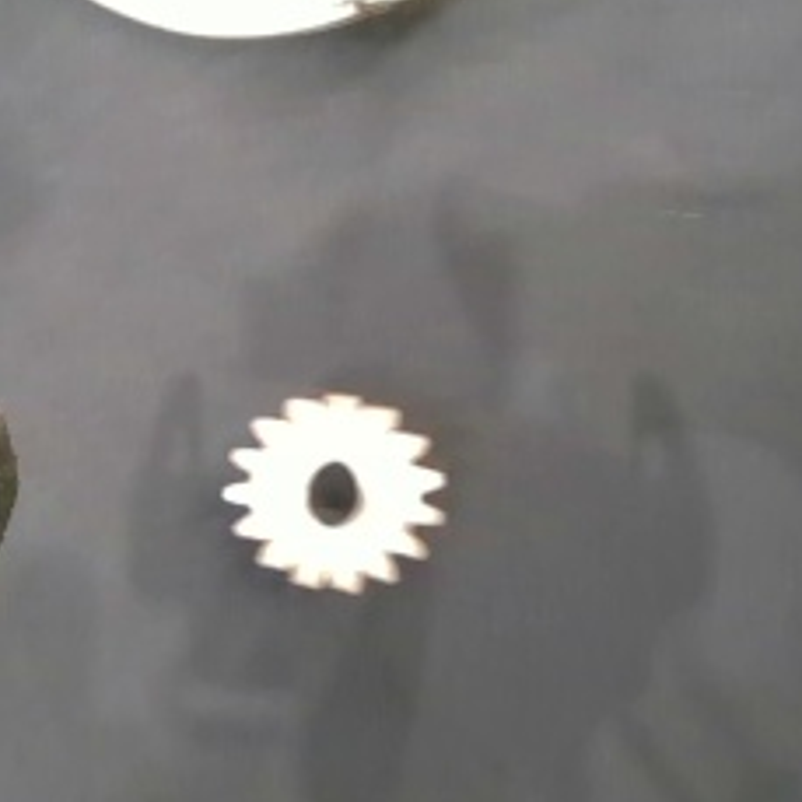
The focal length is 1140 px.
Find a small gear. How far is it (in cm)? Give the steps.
Pixel: (334, 488)
Endpoints: (225, 493), (425, 493)
Apparent size = 425 − 225 = 200 px
Actual size ≈ 4.2 cm
Distance from the camera = focal length × actual size ÷ apparent size = 1140 × 4.2 ÷ 200 = 23.9 cm
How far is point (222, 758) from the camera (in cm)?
27.8
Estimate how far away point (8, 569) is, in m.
0.273
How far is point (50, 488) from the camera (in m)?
0.269
